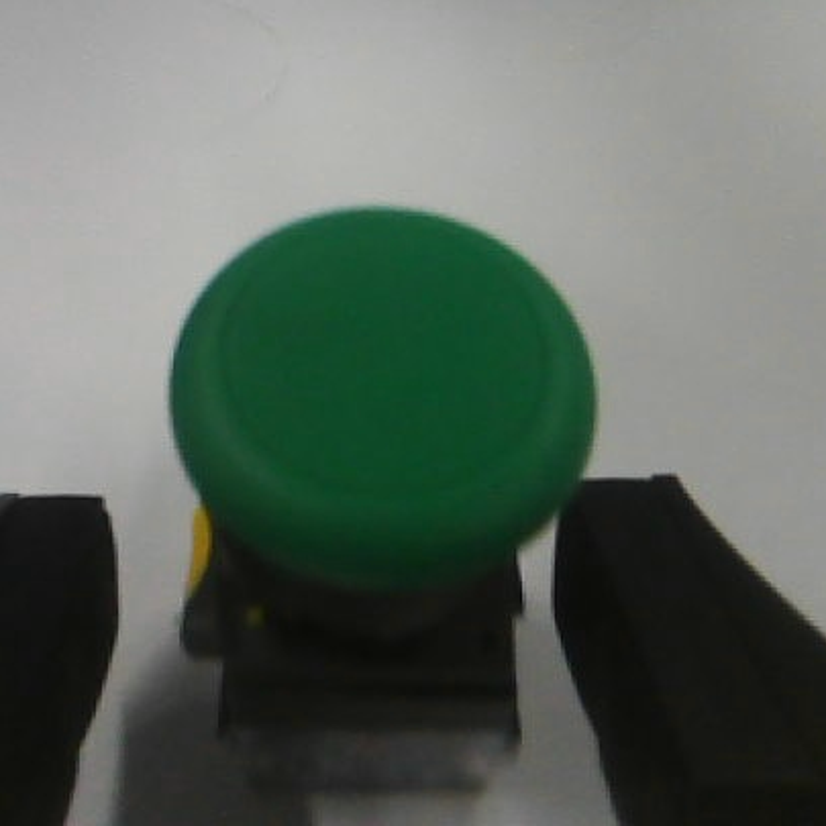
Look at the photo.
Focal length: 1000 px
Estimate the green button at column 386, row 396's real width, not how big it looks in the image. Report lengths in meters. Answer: That'd be about 0.038 meters.
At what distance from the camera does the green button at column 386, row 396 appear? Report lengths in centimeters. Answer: It's 8.8 centimeters away.
